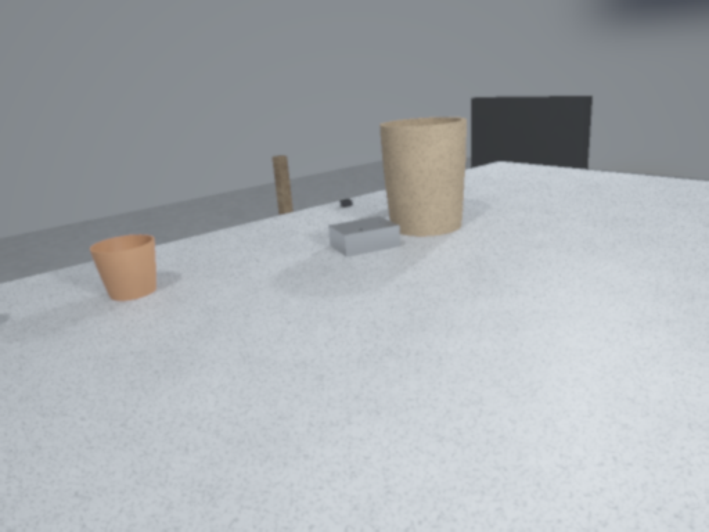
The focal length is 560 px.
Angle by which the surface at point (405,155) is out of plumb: 2 degrees
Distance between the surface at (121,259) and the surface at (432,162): 320 mm
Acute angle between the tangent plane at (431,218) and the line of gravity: 4 degrees
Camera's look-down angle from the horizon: 19 degrees
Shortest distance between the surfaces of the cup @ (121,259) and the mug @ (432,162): 257 mm
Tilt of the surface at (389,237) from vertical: 0 degrees
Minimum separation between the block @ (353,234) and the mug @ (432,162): 17 mm
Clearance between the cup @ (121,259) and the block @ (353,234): 180 mm
